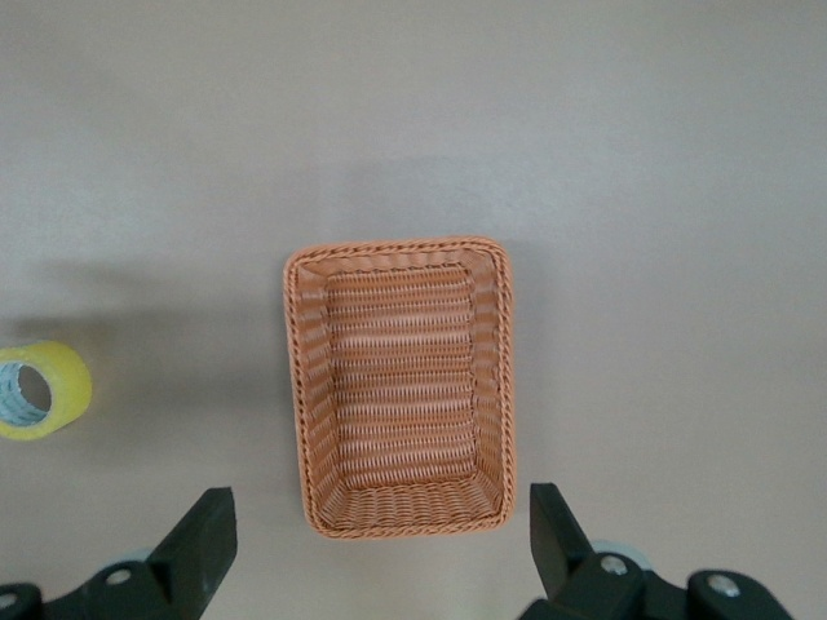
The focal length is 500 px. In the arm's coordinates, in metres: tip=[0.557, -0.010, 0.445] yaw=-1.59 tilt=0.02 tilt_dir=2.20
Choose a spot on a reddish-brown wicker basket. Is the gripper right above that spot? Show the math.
Reddish-brown wicker basket: at (401, 323)
Spot straight below the gripper: (411, 314)
Error right in the image ~ -0.012 m
Error up in the image ~ -0.011 m
Image right, in the arm's axes = (cos(yaw), sin(yaw)) = (cos(-1.59), sin(-1.59)) = (-0.019, -1.000)
Image up, in the arm's axes = (-sin(yaw), cos(yaw)) = (1.000, -0.019)
Move = error right * image right + error up * image up = -0.012 * (-0.019, -1.000) + (-0.011) * (1.000, -0.019) = (-0.011, 0.012) m
Target = tip + move = (0.557, -0.010) + (-0.011, 0.012) = (0.546, 0.002) m
Length of the move = sqrt((-0.011)**2 + 0.012**2) = 0.016 m
Lined up (within 0.02 m)? 0.016 < 0.02, so yes
